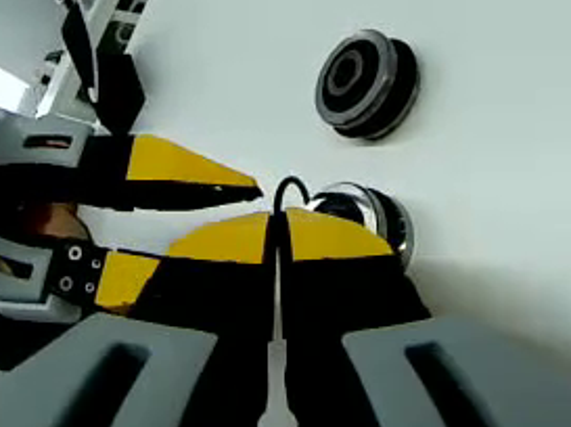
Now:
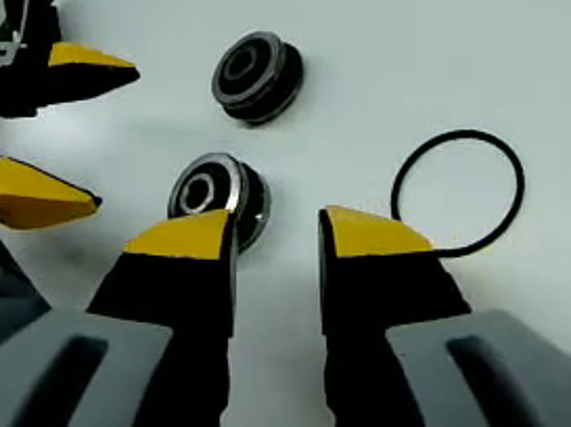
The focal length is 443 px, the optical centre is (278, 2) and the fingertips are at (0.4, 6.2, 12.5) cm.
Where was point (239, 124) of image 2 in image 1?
[357, 143]
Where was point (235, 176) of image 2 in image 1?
[365, 205]
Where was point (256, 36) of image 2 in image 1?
[356, 38]
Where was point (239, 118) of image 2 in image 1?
[355, 136]
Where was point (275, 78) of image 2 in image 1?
[390, 82]
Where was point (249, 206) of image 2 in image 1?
[390, 236]
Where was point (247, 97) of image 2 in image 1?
[362, 111]
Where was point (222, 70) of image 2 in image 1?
[325, 84]
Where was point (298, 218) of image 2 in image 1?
[443, 242]
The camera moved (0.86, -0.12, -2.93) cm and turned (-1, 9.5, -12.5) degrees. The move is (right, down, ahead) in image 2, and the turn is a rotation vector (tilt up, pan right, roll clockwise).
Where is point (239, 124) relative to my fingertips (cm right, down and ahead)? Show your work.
Match in image 1: (357, 143)
Lens distortion: too large to triangulate
Depth by eye ≈ 20.6 cm
Right of the camera = (x − centre x) × depth ÷ focal length = (239 − 278) × 20.6 ÷ 443 = -1.8 cm
Down from the camera = (y − centre y) × depth ÷ focal length = (124 − 2) × 20.6 ÷ 443 = 5.7 cm
Offset = (right, down, depth) − fingertips = (-1.8, 5.7, 20.6) − (0.4, 6.2, 12.5) = (-2.2, -0.5, 8.1) cm
Between the fingers? no
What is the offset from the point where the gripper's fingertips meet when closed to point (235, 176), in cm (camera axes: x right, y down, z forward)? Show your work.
Match in image 1: (365, 205)
Lens distortion: too large to triangulate
Depth by eye ≈ 15.9 cm
Right of the camera ≈ -1.6 cm
Down from the camera ≈ 6.6 cm
Offset = (right, down, depth) − fingertips = (-1.6, 6.6, 15.9) − (0.4, 6.2, 12.5) = (-2.0, 0.4, 3.4) cm
Between the fingers? no
